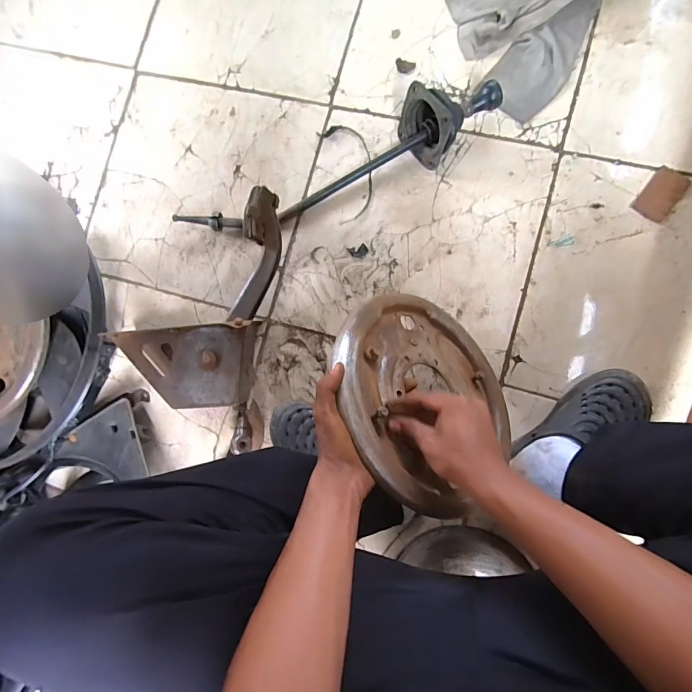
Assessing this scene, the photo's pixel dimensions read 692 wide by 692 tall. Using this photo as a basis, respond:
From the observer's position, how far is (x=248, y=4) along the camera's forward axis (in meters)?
0.715

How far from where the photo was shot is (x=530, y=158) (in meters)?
0.654

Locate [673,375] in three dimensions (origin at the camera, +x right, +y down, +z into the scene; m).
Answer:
(0.495, 0.045, 0.608)

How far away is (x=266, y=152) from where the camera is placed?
71.2 centimetres

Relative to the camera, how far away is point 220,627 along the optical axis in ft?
1.139

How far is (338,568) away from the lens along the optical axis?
35.9 cm

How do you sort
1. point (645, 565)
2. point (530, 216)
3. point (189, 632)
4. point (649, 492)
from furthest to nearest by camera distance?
point (530, 216)
point (649, 492)
point (189, 632)
point (645, 565)

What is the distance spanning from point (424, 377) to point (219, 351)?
332 mm

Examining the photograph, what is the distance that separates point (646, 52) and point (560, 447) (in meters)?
0.632

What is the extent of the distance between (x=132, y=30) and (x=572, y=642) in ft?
3.544

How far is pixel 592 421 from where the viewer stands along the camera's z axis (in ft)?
1.792

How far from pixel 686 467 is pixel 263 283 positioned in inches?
22.47

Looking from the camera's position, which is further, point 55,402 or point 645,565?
point 55,402

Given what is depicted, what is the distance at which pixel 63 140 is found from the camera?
29.46 inches

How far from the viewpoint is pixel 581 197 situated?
639 millimetres

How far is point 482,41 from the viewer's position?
644 millimetres

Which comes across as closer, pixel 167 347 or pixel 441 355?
pixel 441 355

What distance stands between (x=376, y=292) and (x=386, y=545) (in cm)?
40.8

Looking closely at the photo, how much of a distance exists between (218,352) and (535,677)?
538 mm

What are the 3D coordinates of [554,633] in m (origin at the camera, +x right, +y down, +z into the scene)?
(0.180, 0.249, 0.348)

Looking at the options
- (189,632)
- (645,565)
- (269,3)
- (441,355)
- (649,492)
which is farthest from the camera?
(269,3)

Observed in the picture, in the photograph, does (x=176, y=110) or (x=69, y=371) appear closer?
(x=69, y=371)

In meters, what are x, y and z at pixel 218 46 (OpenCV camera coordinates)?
(-0.226, -0.532, 0.714)
